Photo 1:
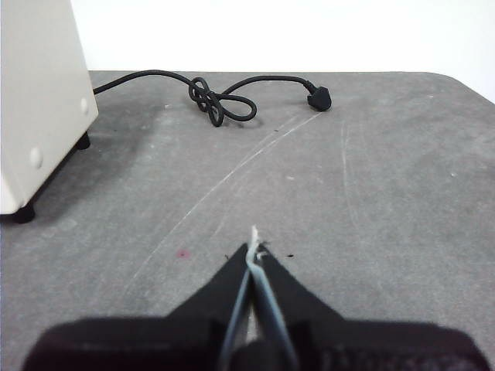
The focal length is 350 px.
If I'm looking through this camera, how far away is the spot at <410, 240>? around 30.5cm
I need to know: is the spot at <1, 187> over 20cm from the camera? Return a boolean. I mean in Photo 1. true
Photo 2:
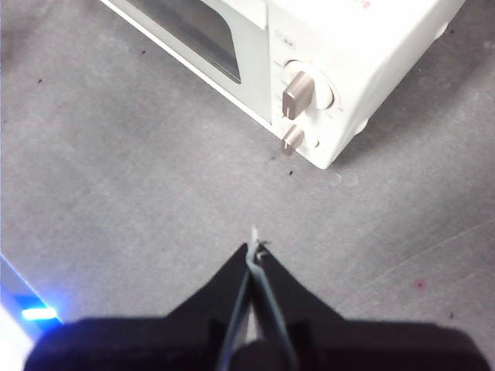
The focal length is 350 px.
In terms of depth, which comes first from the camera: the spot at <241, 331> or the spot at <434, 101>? the spot at <241, 331>
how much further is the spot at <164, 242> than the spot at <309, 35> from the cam around 17.5cm
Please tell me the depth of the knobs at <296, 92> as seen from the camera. around 19.5cm
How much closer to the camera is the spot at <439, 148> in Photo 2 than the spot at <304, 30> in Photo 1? 30.2cm
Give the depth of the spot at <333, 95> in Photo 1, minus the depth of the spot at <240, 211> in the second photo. 25.3cm
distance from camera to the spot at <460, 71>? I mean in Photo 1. around 70.2cm
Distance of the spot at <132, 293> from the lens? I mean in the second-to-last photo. around 25.5cm
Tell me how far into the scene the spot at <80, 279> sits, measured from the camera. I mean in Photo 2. around 34.3cm
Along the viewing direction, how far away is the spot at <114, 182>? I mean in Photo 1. around 37.5cm
